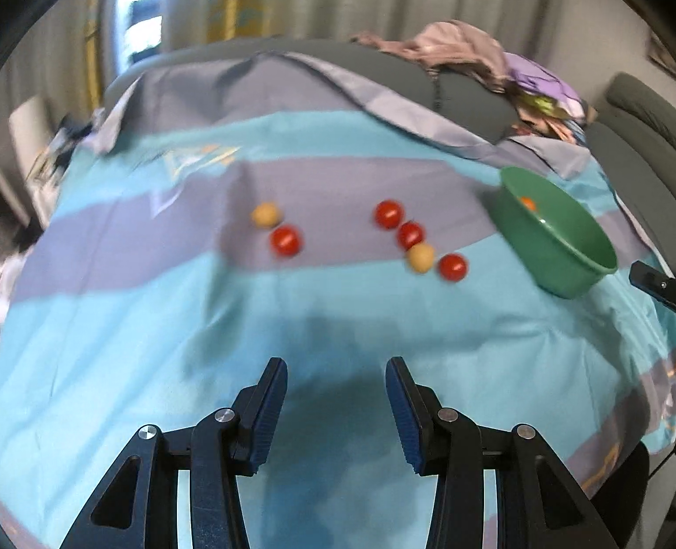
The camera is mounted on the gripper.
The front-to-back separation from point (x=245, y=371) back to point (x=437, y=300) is 0.09 m.
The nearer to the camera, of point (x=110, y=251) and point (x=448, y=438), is point (x=448, y=438).
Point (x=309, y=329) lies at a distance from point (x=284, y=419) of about 0.07 m.
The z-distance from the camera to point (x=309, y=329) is 0.19 m.
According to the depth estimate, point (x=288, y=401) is 0.14 m from the camera.
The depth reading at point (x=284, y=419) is 0.13 m.
